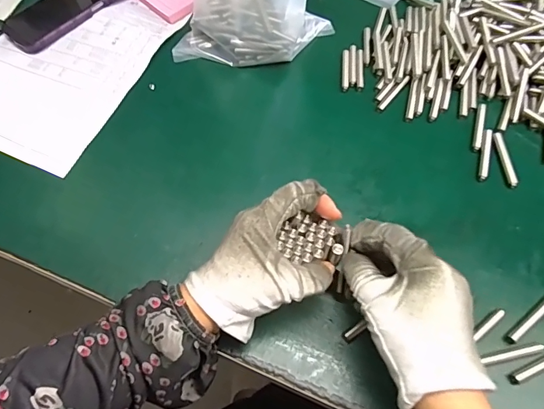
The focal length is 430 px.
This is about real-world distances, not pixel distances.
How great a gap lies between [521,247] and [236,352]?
0.252m

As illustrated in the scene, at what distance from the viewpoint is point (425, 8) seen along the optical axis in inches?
20.32

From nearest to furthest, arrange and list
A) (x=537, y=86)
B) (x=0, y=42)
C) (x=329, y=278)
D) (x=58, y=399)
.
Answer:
(x=58, y=399) < (x=329, y=278) < (x=537, y=86) < (x=0, y=42)

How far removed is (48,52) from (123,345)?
0.393m

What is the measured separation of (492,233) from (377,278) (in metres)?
0.153

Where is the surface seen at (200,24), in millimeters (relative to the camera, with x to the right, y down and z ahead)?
(-82, -207, 478)

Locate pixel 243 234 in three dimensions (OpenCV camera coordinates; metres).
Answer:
(-0.021, 0.021, 0.303)

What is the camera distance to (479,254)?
378 mm

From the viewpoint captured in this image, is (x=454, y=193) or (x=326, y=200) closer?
(x=326, y=200)

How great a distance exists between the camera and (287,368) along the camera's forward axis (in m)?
0.329

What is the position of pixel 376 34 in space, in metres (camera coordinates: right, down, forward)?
(0.122, -0.199, 0.503)

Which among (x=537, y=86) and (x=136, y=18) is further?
(x=136, y=18)

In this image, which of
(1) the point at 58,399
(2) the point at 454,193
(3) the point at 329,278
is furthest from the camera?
(2) the point at 454,193

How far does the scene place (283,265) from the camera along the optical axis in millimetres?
300

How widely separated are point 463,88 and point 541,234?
16.7 cm

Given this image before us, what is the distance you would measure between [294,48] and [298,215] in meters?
0.246

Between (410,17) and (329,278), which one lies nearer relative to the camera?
(329,278)

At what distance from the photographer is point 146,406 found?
100.0 cm

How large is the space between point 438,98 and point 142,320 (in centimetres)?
36.2

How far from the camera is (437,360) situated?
252 mm

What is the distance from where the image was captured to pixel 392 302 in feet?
0.896

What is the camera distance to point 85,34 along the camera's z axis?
19.97 inches

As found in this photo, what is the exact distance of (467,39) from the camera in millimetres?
472
